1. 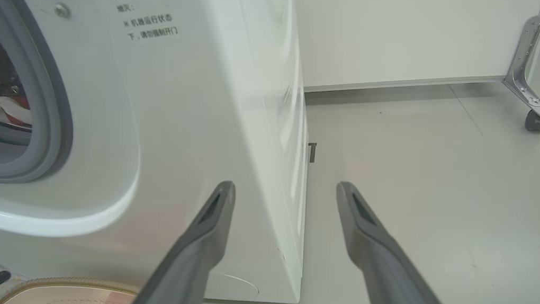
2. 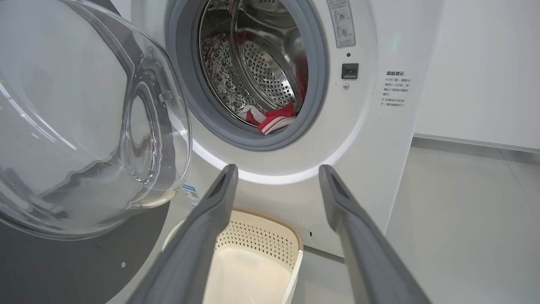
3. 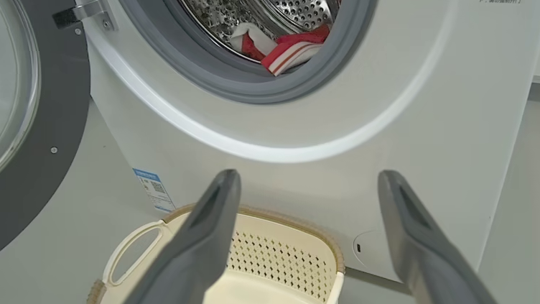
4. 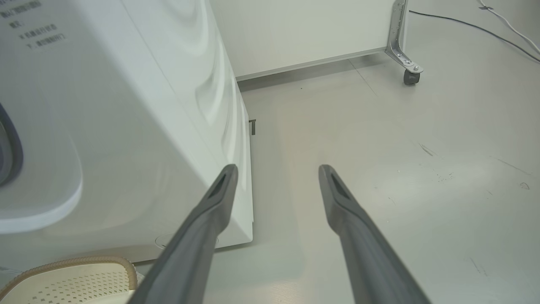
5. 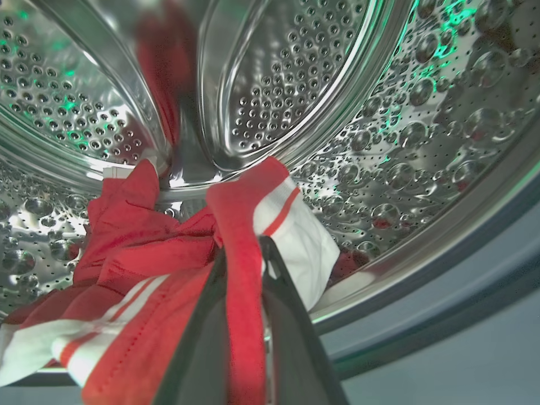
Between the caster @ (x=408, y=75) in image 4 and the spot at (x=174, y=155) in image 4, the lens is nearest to the spot at (x=174, y=155) in image 4.
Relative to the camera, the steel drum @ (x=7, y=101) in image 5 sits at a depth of 279 millimeters.
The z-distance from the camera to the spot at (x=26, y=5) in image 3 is 403 millimeters.
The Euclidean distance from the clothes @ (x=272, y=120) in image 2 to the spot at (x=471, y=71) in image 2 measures 733 millimeters.
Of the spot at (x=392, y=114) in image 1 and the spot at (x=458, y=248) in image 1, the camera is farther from the spot at (x=392, y=114) in image 1.
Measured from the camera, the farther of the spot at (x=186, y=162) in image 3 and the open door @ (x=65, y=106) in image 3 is the spot at (x=186, y=162) in image 3.
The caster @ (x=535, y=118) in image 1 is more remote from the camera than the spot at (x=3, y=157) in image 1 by 339 millimeters.
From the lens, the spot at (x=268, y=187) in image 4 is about 550 millimeters away.
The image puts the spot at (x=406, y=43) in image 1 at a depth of 714 millimeters.
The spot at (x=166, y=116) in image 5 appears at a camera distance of 338 millimeters.
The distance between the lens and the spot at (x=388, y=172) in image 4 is 513 millimeters.
